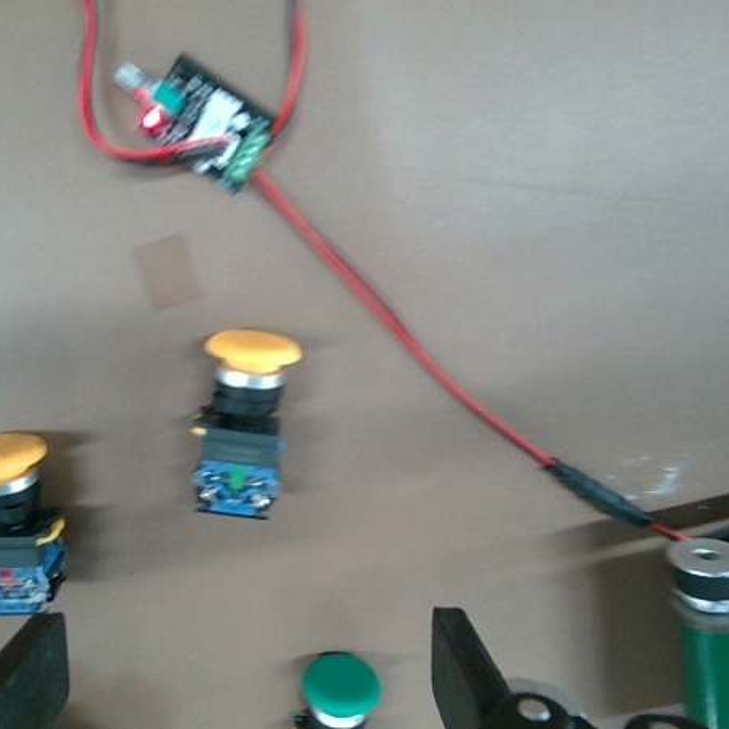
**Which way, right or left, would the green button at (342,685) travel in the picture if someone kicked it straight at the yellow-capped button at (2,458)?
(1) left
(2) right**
(1)

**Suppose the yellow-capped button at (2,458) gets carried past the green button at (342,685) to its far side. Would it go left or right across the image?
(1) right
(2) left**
(1)

